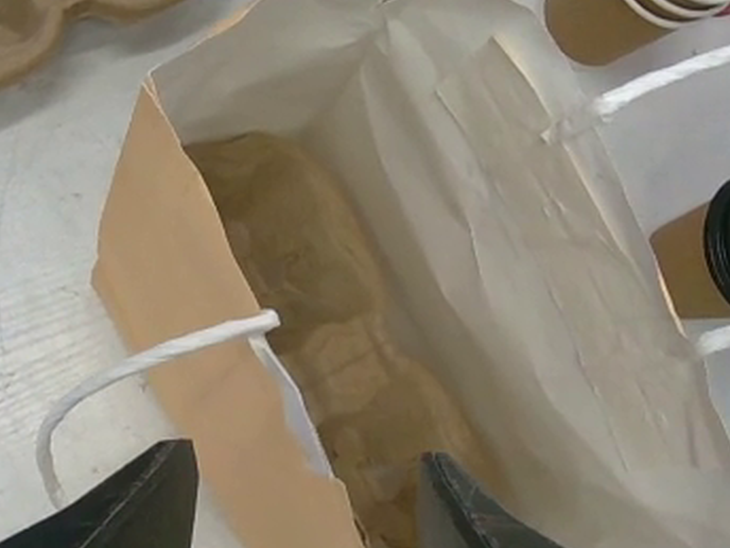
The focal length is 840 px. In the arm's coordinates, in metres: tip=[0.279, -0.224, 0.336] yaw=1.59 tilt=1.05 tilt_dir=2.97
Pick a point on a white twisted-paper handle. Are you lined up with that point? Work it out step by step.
White twisted-paper handle: at (253, 328)
Where the gripper would land if it went straight down: (143, 471)
Gap right in the image ≈ 0.001 m
Gap up in the image ≈ 0.032 m
Image right, in the arm's axes = (cos(yaw), sin(yaw)) = (cos(1.59), sin(1.59)) = (-0.019, 1.000)
Image up, in the arm's axes = (-sin(yaw), cos(yaw)) = (-1.000, -0.019)
Move = gap right · image right + gap up · image up = 0.001 · (-0.019, 1.000) + 0.032 · (-1.000, -0.019) = (-0.032, 0.000) m
Goal = tip + move = (0.279, -0.224) + (-0.032, 0.000) = (0.247, -0.224) m
Length of the move = √((-0.032)² + 0.000²) = 0.032 m
Lined up (within 0.02 m)? 0.032 ≥ 0.02, so no
